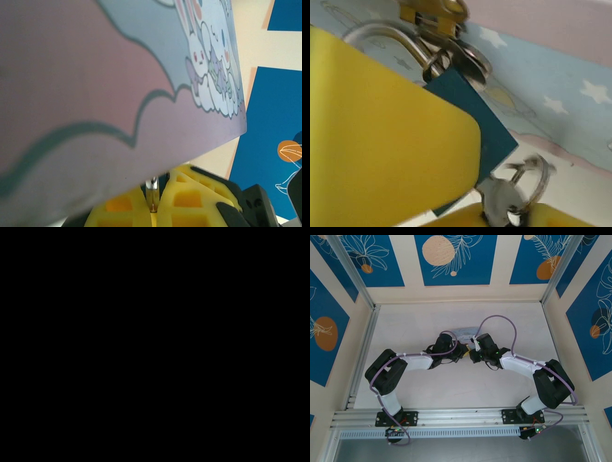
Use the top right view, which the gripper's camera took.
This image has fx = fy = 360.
In the end effector's own frame, reaching the padlock near (496, 139) takes a move of 0.1 inches to the left, 1.0 inches up and 0.0 inches forward.
Relative to where the gripper currently aims, the key near (500, 201) lies 0.1 inches to the left and 0.5 inches up.
